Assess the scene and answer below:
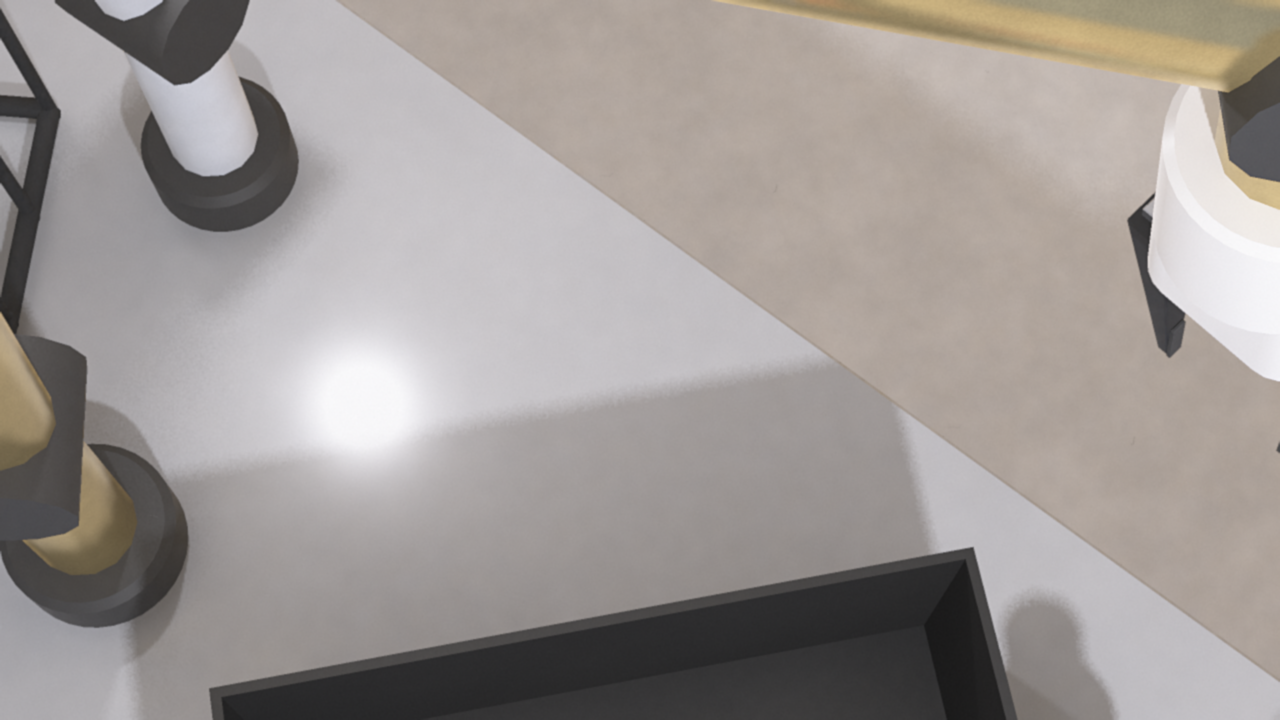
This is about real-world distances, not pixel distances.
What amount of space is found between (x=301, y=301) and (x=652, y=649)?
0.25 meters

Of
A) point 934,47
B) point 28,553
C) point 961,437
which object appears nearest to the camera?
point 28,553

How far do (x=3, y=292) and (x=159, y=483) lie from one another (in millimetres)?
133

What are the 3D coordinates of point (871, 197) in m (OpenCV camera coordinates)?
(0.195, -0.137, 1.688)

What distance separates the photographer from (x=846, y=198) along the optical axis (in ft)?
5.54

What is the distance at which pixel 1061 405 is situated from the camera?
1.62 m

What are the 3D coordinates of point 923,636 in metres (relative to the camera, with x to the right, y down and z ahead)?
(0.126, 0.123, 0.890)

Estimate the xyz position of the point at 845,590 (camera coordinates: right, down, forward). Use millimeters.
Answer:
(81, 91, 794)

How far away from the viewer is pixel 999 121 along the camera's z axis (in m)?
1.71

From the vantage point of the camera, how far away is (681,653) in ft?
2.78

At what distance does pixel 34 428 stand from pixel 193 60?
0.18 m

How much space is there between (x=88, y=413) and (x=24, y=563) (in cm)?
8.8

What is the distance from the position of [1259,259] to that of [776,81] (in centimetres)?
119.2

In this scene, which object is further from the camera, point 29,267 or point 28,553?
point 29,267

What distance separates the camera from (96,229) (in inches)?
37.73

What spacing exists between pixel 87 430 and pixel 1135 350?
97.7 centimetres

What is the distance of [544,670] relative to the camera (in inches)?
32.59

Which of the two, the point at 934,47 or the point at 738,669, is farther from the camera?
the point at 934,47

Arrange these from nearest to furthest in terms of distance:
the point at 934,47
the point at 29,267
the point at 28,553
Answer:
the point at 28,553 < the point at 29,267 < the point at 934,47

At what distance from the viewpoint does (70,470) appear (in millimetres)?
746

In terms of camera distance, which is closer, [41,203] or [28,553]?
[28,553]

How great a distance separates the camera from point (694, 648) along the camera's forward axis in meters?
0.84

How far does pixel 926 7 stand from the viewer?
43.9 cm
